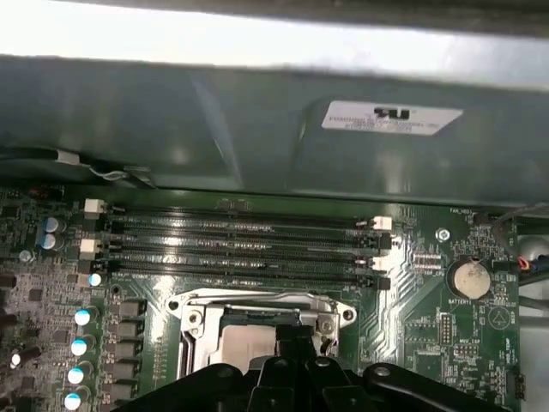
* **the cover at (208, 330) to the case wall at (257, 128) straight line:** 12.0 cm.
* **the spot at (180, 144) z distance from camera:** 12.0 cm.
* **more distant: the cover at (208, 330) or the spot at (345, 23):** The cover at (208, 330).
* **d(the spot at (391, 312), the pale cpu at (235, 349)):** 8.6 cm.
